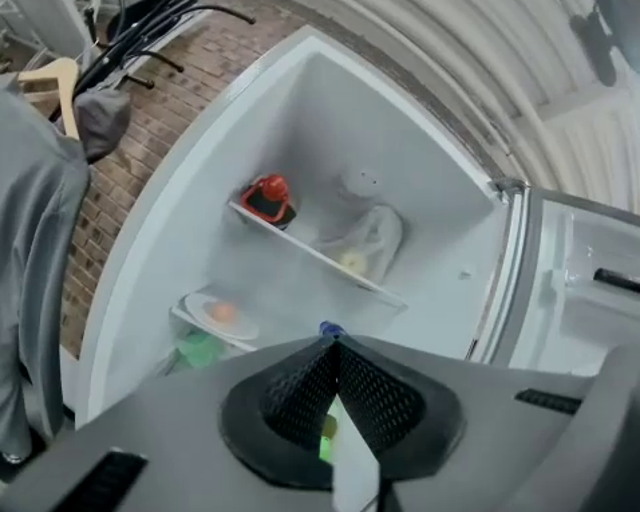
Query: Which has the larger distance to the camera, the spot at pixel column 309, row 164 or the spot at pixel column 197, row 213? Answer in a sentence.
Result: It would be the spot at pixel column 309, row 164.
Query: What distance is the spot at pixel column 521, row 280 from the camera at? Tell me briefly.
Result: Around 0.210 meters.
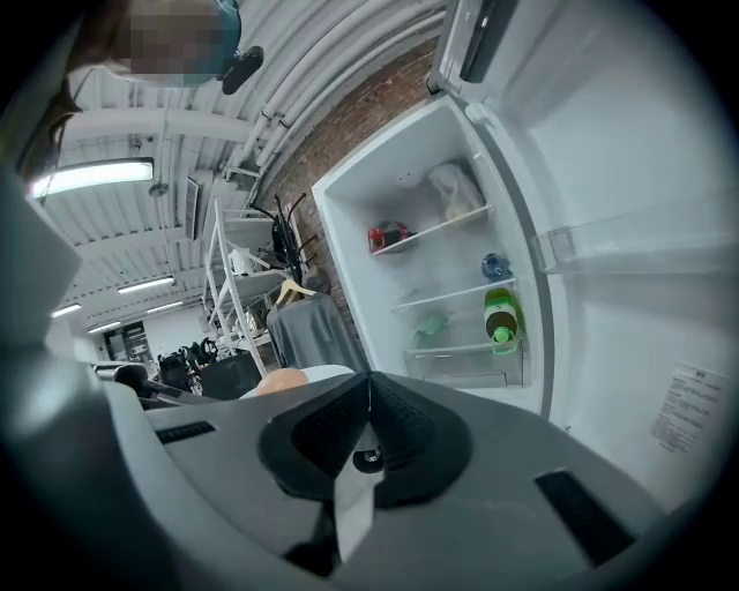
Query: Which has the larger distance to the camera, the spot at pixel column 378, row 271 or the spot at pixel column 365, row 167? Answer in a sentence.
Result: It would be the spot at pixel column 378, row 271.
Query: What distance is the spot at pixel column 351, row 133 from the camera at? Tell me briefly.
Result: Around 0.944 meters.
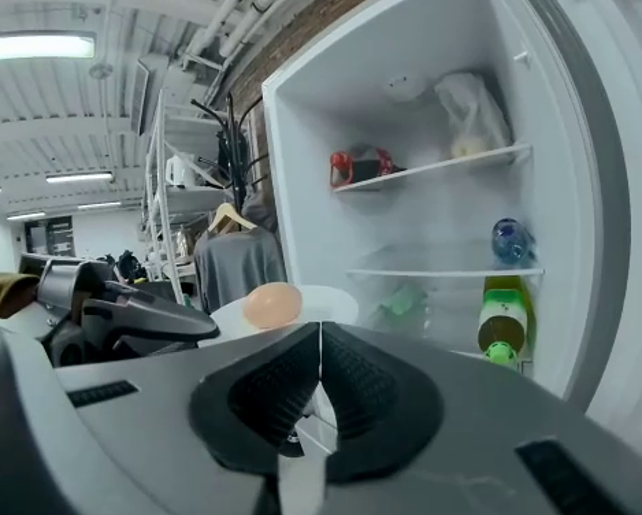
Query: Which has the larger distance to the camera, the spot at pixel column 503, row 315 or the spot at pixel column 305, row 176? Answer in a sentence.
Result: It would be the spot at pixel column 305, row 176.
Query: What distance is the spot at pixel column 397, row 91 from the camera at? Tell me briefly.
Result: Around 0.362 meters.
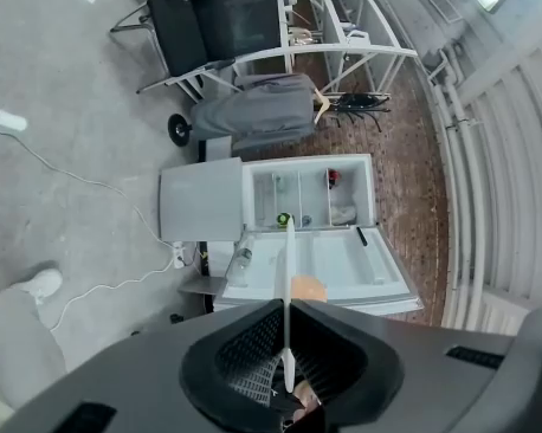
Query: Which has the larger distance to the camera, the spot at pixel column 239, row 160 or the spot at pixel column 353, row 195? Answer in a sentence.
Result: It would be the spot at pixel column 353, row 195.
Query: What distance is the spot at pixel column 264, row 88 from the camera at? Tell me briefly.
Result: Around 1.102 meters.
